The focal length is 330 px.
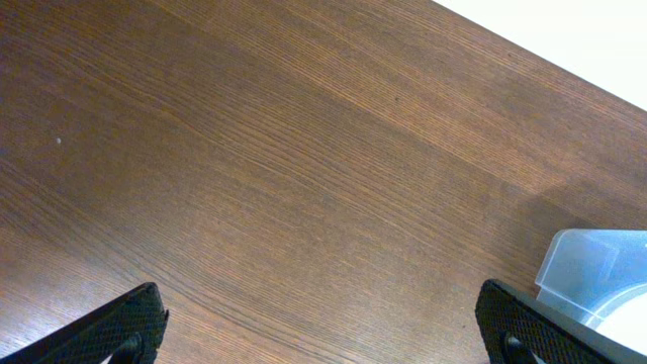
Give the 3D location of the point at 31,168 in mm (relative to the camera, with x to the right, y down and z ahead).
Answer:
(-308, -15, 342)

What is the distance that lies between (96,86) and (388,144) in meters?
0.322

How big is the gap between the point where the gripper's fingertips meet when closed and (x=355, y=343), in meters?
0.298

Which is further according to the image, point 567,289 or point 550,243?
point 550,243

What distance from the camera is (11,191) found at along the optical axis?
1.113 ft

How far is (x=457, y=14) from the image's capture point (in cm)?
37.2

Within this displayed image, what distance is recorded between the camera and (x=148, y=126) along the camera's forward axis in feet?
1.149

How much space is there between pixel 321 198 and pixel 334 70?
0.143m

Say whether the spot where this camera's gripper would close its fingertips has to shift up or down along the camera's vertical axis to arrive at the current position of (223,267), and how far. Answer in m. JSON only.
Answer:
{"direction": "down", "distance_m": 0.057}

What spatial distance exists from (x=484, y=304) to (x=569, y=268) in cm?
32.7

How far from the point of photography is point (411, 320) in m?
0.360

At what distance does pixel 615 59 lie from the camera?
1.168ft

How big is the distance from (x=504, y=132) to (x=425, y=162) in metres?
0.100

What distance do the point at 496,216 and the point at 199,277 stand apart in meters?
0.334

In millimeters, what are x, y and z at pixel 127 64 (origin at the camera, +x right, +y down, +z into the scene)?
(-213, -128, 351)

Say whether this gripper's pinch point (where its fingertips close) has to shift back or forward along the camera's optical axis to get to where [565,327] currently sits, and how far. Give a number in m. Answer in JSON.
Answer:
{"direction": "back", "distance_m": 0.030}

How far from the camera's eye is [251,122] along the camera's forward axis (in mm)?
357

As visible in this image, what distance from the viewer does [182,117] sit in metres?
0.353

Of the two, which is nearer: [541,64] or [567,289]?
[567,289]

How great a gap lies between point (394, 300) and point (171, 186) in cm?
27.2

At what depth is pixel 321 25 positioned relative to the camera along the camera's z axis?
0.365m

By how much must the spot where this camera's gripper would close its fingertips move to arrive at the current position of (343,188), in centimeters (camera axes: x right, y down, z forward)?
(2.1, -2.7, 26.5)

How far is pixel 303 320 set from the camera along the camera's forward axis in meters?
0.353

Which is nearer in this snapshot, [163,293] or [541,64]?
[163,293]

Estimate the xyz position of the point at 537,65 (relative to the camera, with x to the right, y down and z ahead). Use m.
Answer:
(0.247, -0.137, 0.378)
